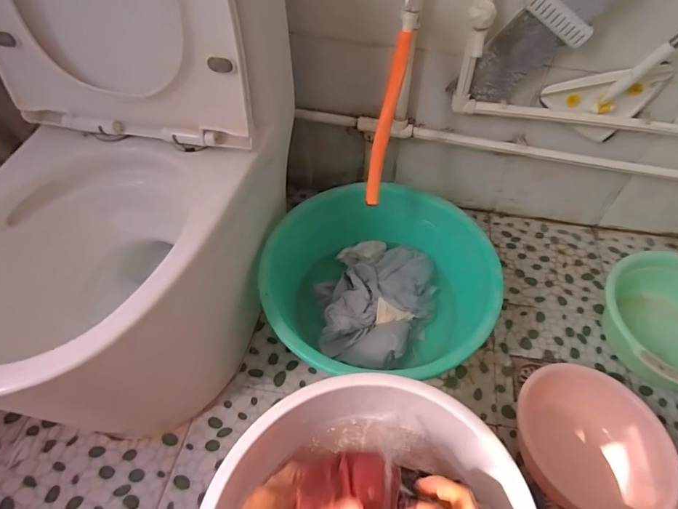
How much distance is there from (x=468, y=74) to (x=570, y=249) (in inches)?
20.35

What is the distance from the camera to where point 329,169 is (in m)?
1.138

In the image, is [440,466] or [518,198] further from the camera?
[518,198]

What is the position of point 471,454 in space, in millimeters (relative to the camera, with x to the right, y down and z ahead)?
(154, 230, 468)

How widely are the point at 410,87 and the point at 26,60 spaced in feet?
2.094

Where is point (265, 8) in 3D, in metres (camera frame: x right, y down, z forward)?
(-0.107, -0.368, 0.637)

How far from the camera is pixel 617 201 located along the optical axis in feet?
3.109

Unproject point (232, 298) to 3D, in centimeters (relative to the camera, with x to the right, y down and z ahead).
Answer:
(-21.6, 9.1, 88.9)

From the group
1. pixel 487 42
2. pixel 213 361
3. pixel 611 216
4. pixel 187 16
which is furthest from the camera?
pixel 611 216

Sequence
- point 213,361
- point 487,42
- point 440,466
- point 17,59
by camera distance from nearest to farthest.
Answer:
point 440,466, point 17,59, point 487,42, point 213,361

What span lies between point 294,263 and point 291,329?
7.22 inches

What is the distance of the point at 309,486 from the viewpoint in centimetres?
35.6

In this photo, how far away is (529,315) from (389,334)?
1.075 ft

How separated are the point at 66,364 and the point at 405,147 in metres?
0.849

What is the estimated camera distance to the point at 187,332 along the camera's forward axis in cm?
87.2

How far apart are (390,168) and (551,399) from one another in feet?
2.034

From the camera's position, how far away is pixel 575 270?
972mm

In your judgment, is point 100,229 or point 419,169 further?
point 419,169

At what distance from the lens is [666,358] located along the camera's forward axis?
0.820 m

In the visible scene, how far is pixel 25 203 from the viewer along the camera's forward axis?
0.667 meters

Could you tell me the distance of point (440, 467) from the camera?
504mm

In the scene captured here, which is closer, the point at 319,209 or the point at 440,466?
the point at 440,466

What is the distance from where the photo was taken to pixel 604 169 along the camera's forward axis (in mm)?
896
